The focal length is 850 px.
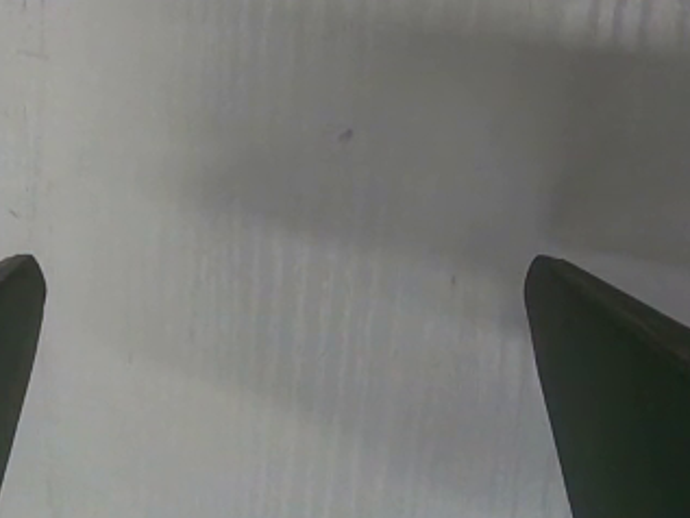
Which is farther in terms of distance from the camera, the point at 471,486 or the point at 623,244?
the point at 471,486

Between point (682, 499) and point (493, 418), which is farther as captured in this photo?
point (493, 418)

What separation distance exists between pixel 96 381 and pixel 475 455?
9.9 centimetres

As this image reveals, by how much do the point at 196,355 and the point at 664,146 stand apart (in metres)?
0.11

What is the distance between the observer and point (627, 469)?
0.375 ft

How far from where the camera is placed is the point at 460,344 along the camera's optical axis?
174 millimetres

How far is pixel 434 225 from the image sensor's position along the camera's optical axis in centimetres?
16.8

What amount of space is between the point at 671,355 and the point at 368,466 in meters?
0.10

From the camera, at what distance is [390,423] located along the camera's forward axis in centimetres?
18.6

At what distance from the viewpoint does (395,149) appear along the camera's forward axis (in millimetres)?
167

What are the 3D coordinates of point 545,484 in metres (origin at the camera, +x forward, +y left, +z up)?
(0.176, -0.039, -0.044)

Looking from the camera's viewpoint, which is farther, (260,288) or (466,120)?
(260,288)

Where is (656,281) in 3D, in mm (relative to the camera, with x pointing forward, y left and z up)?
(155, -55, -4)

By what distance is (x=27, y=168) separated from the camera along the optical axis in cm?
20.8

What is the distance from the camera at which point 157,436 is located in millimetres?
216

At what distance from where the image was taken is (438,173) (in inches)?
6.49

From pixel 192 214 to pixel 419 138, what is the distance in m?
0.06

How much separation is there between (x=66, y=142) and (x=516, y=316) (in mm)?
113

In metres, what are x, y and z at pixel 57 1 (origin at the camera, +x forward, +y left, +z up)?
(0.189, 0.067, 0.060)

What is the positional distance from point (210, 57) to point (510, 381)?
3.57 inches

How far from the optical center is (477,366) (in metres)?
0.17

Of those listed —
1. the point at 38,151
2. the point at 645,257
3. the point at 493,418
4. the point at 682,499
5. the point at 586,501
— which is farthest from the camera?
the point at 38,151

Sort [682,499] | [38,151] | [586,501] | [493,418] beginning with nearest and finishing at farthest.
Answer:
[682,499] → [586,501] → [493,418] → [38,151]
